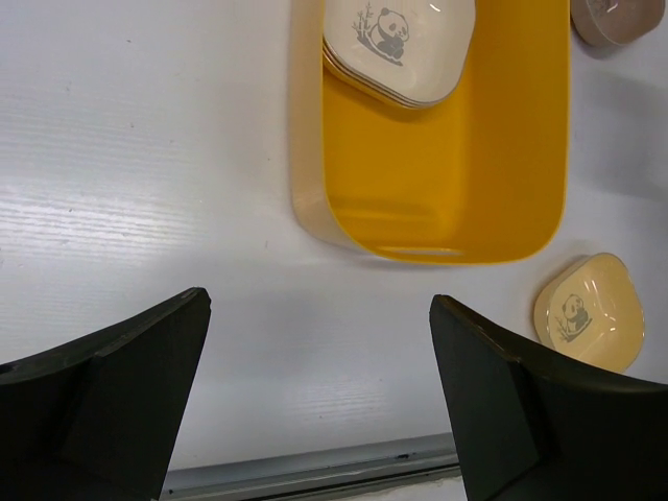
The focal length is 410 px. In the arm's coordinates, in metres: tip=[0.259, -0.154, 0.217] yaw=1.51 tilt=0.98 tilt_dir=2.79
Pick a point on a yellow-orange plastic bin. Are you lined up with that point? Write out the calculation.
Yellow-orange plastic bin: at (455, 182)
Where the gripper would land if it went straight down: (228, 282)
Gap right in the image ≈ 0.223 m
Gap up in the image ≈ 0.102 m
Image right, in the arm's axes = (cos(yaw), sin(yaw)) = (cos(1.51), sin(1.51)) = (0.061, 0.998)
Image up, in the arm's axes = (-sin(yaw), cos(yaw)) = (-0.998, 0.061)
Move = gap right × image right + gap up × image up = 0.223 × (0.061, 0.998) + 0.102 × (-0.998, 0.061) = (-0.088, 0.229) m
New position = tip + move = (0.259, -0.154) + (-0.088, 0.229) = (0.171, 0.075) m
Distance to move = √((-0.088)² + 0.229²) = 0.245 m
Lined up (within 0.02 m)? 0.245 ≥ 0.02, so no
